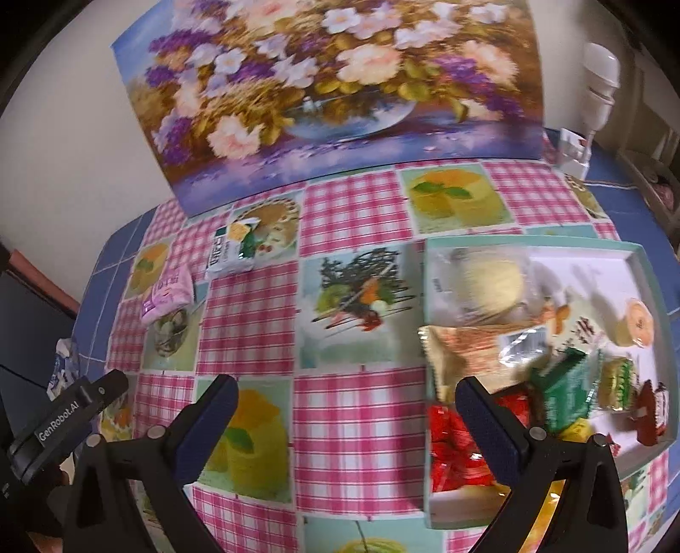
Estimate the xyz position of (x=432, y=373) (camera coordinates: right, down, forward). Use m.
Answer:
(0.062, 0.051, 0.171)

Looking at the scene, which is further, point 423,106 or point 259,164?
point 259,164

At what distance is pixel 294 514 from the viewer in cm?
16.6

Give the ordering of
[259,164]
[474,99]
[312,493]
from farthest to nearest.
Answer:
[259,164] > [474,99] > [312,493]

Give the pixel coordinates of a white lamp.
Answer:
(599, 85)

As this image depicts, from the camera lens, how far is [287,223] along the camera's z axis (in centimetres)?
31.6

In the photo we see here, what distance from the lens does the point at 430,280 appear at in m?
0.202

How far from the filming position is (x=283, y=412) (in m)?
0.212

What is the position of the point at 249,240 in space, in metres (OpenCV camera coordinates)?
(-0.116, -0.073, 0.301)

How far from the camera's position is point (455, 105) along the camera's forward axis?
0.245 m

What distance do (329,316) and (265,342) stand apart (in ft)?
0.229

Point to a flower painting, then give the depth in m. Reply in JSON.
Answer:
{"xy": [332, 85], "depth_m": 0.243}

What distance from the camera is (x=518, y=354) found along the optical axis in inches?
5.51

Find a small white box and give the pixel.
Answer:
[574,149]

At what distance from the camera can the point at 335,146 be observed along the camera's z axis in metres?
0.309

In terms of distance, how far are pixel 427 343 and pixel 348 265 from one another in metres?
0.125

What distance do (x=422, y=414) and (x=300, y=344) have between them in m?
0.125

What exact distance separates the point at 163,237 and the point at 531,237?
0.570 m

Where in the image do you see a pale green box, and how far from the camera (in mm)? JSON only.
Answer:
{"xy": [428, 500], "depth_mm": 131}

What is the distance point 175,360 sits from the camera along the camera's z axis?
26.7 cm

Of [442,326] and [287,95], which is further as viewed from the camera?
[287,95]
